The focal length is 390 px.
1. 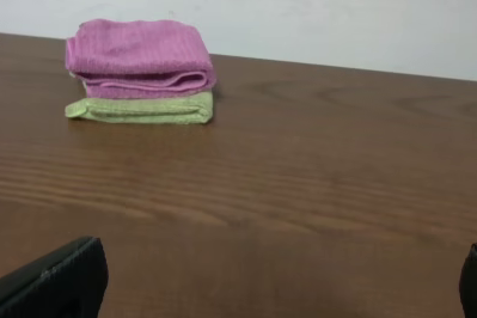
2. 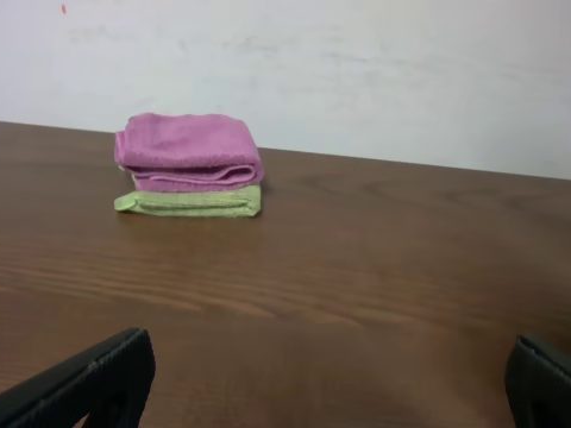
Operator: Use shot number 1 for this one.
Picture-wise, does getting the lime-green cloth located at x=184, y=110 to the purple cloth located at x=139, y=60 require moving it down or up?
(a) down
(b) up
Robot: b
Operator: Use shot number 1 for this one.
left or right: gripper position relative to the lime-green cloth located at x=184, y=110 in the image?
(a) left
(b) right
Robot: b
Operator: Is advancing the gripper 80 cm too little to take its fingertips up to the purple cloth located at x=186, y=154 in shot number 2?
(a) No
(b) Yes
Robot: a
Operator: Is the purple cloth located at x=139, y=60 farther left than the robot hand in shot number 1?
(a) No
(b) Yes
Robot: b
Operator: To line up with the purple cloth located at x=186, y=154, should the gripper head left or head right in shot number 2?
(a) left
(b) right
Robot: a
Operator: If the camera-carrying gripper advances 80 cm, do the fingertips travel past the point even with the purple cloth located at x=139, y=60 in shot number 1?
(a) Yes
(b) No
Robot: a
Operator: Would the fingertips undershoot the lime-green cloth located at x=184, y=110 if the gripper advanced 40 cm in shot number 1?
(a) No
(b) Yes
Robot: a
